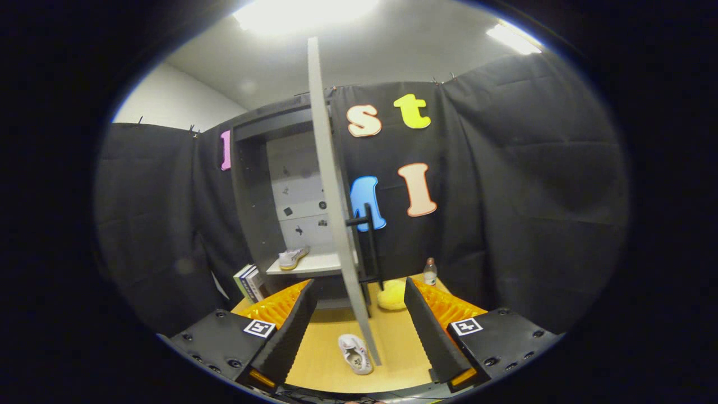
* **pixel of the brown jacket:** Brown jacket not found.
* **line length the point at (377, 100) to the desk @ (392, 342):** 50.0 in.
